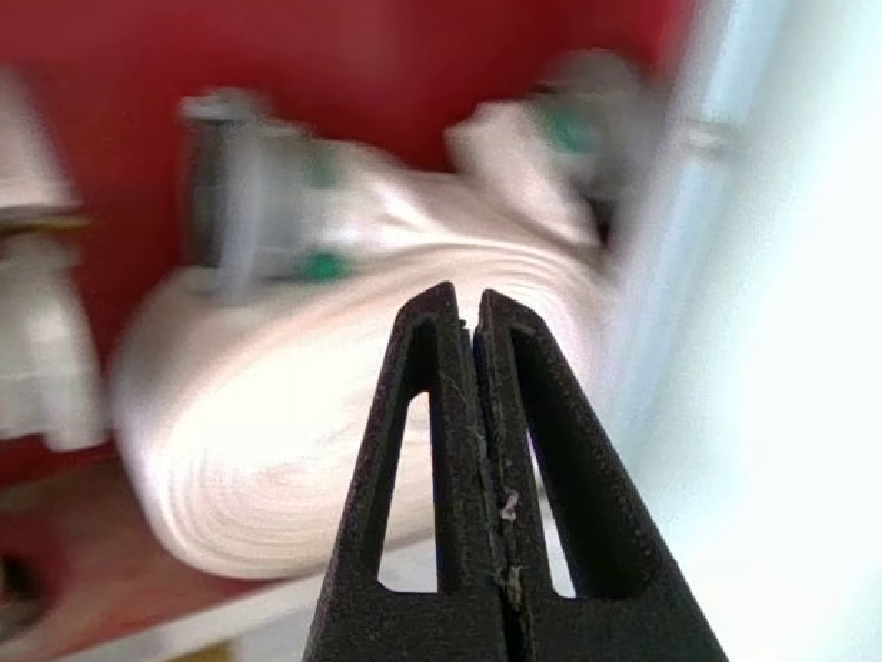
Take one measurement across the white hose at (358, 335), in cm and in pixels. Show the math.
Real size ≈ 25.5 cm
Endpoints: (138, 495), (525, 215)
Size in the image = √((525 − 138)² + (495 − 215)²) = 478 px
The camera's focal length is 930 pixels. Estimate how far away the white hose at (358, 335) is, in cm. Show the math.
Depth = focal length × real size ÷ size in the image = 930 × 25.5 ÷ 478 = 49.6 cm
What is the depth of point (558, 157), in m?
0.519
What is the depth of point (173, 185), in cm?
51.3
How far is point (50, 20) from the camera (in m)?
0.434
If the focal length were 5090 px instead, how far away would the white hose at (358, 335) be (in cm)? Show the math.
Depth = focal length × real size ÷ size in the image = 5090 × 25.5 ÷ 478 = 271.5 cm
